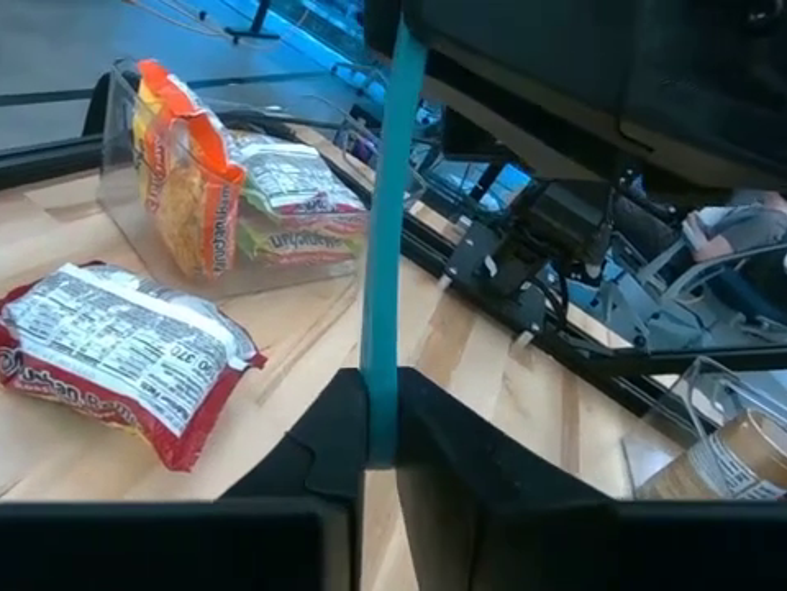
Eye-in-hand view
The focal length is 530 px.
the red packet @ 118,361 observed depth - 25.3 cm
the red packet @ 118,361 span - 13.2 cm
